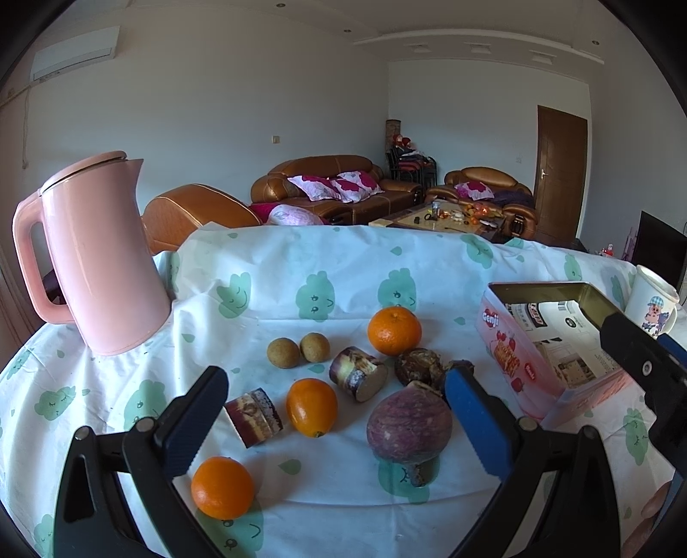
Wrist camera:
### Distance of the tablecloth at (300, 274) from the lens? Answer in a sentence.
Relative to the camera, the tablecloth at (300, 274) sits at a depth of 30.6 centimeters.

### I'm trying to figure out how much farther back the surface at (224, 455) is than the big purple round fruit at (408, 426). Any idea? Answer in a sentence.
Subtracting the depth of the big purple round fruit at (408, 426) from that of the surface at (224, 455) gives 2.0 centimeters.

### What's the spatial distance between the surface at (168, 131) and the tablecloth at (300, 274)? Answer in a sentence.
The Euclidean distance from the surface at (168, 131) to the tablecloth at (300, 274) measures 228.2 centimeters.

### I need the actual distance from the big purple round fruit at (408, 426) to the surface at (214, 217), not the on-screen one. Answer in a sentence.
The straight-line distance between the big purple round fruit at (408, 426) and the surface at (214, 217) is 114.1 centimeters.

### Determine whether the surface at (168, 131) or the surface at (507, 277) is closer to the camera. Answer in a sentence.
Depth-wise, of the surface at (168, 131) and the surface at (507, 277), the nearer is the surface at (507, 277).

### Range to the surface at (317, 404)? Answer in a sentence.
Looking through the camera, the surface at (317, 404) is about 15.3 centimeters away.

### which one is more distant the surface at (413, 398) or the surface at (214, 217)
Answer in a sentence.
Between the surface at (413, 398) and the surface at (214, 217), the object deeper in the scene is the surface at (214, 217).

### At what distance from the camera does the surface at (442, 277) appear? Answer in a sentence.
From where the picture was taken, the surface at (442, 277) is about 28.6 centimeters away.

